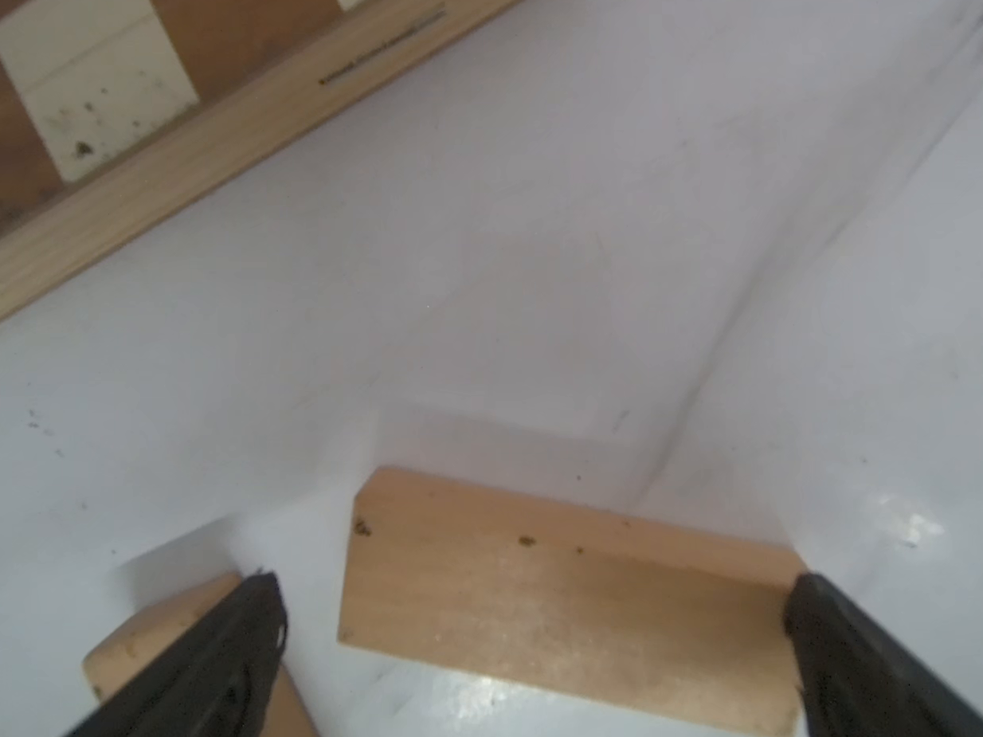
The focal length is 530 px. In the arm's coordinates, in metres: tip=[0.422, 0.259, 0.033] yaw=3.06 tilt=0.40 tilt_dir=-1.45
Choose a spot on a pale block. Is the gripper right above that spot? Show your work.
Pale block: pixel (569, 619)
Where the gripper would land: (534, 595)
Offset right in the image ~ 0.007 m
Offset up in the image ~ -0.004 m
Image right, in the arm's axes = (cos(yaw), sin(yaw)) = (cos(3.06), sin(3.06)) = (-0.997, 0.082)
Image up, in the arm's axes = (-sin(yaw), cos(yaw)) = (-0.082, -0.997)
Move = offset right * image right + offset up * image up = 0.007 * (-0.997, 0.082) + (-0.004) * (-0.082, -0.997) = (-0.007, 0.005) m
Goal = tip + move = (0.422, 0.259) + (-0.007, 0.005) = (0.415, 0.264) m
Length of the move = sqrt((-0.007)**2 + 0.005**2) = 0.009 m
Lined up (within 0.02 m)? 0.009 < 0.02, so yes
